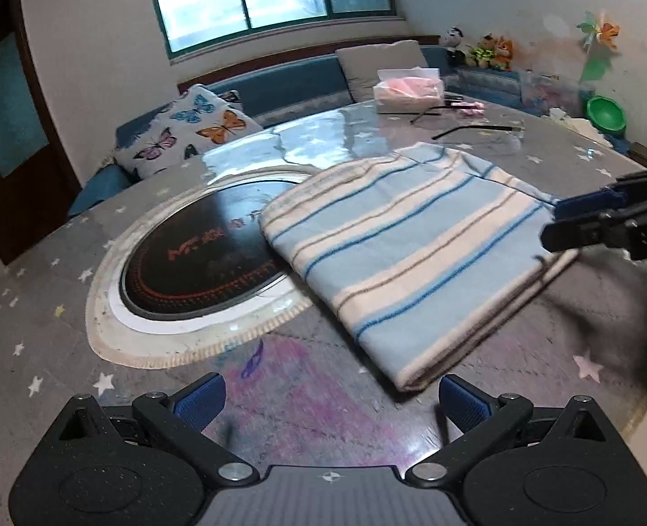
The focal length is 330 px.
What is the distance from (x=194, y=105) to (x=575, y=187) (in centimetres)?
165.7

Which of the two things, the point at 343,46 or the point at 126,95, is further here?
the point at 343,46

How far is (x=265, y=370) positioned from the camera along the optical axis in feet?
0.612

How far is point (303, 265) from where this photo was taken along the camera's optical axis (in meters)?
0.232

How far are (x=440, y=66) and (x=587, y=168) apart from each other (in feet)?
7.124

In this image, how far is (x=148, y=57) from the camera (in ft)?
4.823

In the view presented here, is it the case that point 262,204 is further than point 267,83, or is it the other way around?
point 267,83

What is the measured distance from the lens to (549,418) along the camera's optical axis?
0.074 meters

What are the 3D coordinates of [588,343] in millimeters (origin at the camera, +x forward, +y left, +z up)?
(152, -163, -44)

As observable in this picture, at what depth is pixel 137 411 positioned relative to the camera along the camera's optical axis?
80 millimetres

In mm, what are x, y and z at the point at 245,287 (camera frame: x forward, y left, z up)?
(258, 62, -19)

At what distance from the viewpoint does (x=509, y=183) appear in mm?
250

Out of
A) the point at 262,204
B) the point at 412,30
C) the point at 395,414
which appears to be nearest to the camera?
the point at 395,414

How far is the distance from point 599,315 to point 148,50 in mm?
2181

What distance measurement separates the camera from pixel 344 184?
1.011ft

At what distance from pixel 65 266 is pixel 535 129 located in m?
0.758

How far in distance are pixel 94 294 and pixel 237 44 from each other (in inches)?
97.88

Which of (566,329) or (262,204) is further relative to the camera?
(262,204)

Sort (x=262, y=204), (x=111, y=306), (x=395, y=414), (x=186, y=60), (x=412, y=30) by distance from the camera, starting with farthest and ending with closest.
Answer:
(x=412, y=30) → (x=186, y=60) → (x=262, y=204) → (x=111, y=306) → (x=395, y=414)

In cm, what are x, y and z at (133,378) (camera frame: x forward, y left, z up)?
(19.7, 13.5, -7.8)

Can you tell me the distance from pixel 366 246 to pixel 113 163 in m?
1.699

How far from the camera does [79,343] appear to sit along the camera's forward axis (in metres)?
0.238

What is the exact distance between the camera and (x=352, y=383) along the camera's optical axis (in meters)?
0.169
